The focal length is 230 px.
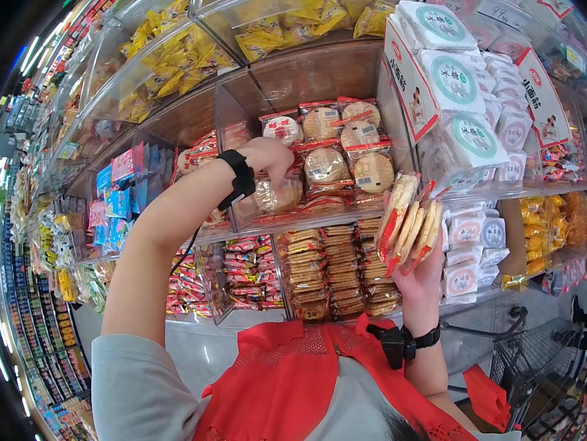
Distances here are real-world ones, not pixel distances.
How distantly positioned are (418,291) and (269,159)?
10.89 inches

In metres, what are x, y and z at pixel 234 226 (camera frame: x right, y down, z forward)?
(-0.098, 0.009, 0.371)

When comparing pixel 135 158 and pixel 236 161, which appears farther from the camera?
pixel 135 158

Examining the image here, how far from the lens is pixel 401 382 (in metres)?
0.21

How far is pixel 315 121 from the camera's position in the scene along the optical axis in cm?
44.4

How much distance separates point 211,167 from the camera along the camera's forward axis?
0.832ft

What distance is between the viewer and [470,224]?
1.165ft

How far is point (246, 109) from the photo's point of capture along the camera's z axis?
445 millimetres

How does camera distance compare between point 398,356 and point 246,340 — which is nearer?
point 398,356

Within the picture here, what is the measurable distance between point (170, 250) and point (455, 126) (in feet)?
1.18

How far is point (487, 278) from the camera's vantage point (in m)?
0.42

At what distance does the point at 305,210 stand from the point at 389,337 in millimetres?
271

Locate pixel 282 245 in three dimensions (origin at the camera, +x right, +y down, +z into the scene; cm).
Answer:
(-3.0, 6.5, 59.7)

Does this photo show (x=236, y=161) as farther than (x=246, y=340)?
No

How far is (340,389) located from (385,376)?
7.1cm

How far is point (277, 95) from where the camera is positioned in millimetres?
478

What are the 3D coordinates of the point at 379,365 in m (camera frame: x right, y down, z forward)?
(0.118, 0.203, 0.253)

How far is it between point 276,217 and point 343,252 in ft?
0.71

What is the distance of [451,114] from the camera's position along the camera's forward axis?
0.20 meters

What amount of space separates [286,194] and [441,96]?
0.32 meters

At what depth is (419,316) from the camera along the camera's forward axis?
249 millimetres
